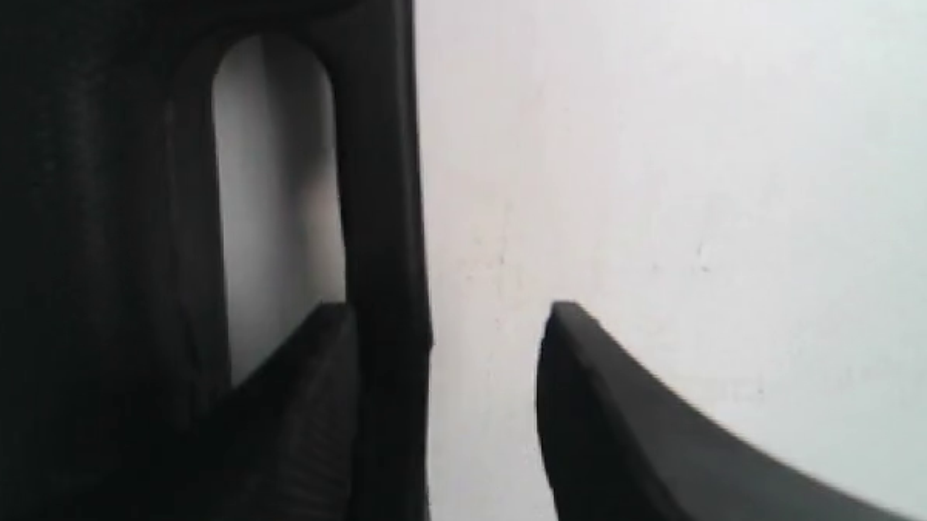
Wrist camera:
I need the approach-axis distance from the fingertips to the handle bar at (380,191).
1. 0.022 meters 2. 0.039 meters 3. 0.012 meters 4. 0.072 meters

3. 0.012 meters

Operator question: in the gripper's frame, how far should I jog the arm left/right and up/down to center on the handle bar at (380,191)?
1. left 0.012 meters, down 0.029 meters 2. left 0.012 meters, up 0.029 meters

2. left 0.012 meters, up 0.029 meters

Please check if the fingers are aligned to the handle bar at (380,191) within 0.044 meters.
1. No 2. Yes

2. Yes

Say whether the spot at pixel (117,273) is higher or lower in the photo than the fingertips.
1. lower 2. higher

2. higher

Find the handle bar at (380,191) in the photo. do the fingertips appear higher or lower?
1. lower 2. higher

1. lower

